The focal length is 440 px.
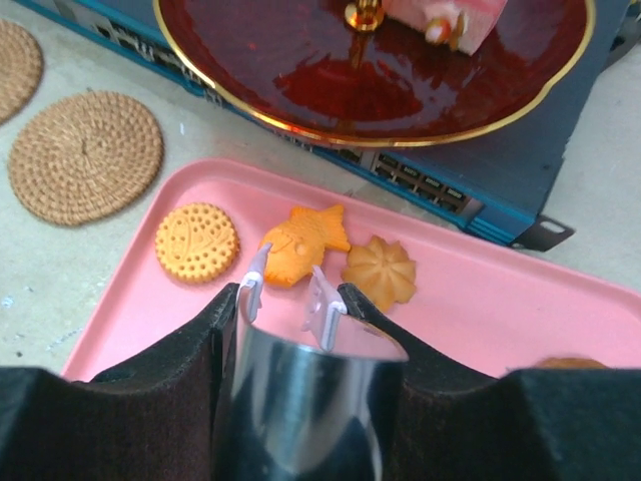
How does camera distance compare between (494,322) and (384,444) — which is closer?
(384,444)

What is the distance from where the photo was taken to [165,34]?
209mm

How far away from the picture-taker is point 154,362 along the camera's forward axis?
0.079 metres

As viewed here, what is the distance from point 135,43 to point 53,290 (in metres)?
0.170

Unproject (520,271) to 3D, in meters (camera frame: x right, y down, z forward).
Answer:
(0.115, 0.018, 0.258)

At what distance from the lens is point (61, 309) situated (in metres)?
0.240

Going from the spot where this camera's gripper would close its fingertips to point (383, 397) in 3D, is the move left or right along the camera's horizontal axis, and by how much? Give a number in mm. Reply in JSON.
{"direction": "right", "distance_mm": 21}

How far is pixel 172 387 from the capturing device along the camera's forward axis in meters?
0.062

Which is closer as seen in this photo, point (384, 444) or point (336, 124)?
point (384, 444)

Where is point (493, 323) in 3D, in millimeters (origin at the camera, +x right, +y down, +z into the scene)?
(96, 46, 248)

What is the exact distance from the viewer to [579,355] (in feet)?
0.800

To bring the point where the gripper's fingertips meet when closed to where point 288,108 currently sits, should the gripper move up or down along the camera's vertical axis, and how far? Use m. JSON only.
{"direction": "up", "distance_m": 0.086}

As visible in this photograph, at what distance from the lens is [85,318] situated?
0.783ft

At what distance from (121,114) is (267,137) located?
0.326 feet

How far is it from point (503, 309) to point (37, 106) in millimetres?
331

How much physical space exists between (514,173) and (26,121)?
1.027 ft

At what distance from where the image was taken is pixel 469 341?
24.4cm

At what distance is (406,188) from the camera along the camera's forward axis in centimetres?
27.2

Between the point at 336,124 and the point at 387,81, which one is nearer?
the point at 336,124

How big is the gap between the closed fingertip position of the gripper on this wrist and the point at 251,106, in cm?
9.4

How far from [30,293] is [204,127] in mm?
149

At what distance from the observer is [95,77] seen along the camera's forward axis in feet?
0.994

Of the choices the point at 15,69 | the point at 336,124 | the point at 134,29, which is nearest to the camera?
the point at 336,124

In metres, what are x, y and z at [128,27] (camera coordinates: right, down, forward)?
(-0.123, -0.136, 0.271)

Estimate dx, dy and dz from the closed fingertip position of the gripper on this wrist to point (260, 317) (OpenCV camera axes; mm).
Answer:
(-23, 25, 92)

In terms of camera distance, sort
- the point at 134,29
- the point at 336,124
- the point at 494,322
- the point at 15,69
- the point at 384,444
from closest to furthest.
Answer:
the point at 384,444, the point at 336,124, the point at 494,322, the point at 134,29, the point at 15,69

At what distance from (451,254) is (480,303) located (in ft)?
0.106
